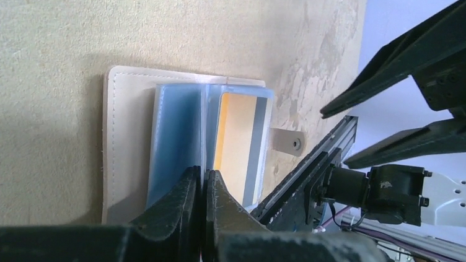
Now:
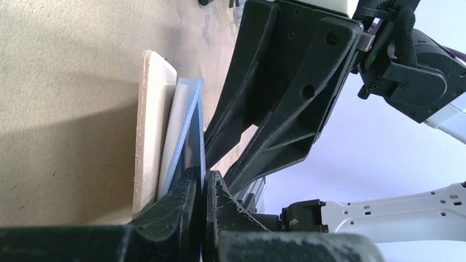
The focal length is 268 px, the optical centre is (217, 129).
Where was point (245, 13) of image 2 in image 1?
moved
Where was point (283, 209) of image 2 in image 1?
[373, 168]
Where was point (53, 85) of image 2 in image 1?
[181, 6]
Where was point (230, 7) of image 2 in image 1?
out of view
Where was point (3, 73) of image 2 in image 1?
out of view
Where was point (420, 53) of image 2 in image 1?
out of view
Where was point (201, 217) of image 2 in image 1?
on the gripper
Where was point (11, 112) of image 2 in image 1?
[152, 26]
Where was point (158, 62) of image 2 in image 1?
moved
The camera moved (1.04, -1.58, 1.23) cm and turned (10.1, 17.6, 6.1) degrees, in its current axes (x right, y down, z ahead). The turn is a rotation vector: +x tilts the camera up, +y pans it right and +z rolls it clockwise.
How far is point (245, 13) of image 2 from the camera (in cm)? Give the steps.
Same point in image 1: it moved, so can't triangulate
Estimated depth ≈ 17.8 cm
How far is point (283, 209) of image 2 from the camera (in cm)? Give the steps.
Same point in image 1: (373, 168)
Lens distortion: small
Corrected for the turn = (373, 168) rotated by (-10.1, -17.6, -6.1) degrees = (285, 199)
Parallax in y = 199 − 209 = -10 px
Pixels from centre = 199 − 129 = 70 px
Depth = (focal length × move down − pixels from centre × move ahead) ÷ parallax = (268 × (-1.58) − 70 × 1.23) ÷ (-10) = (-423.44 − 86.1) ÷ (-10) = -509.54 ÷ (-10) = 51.0 cm
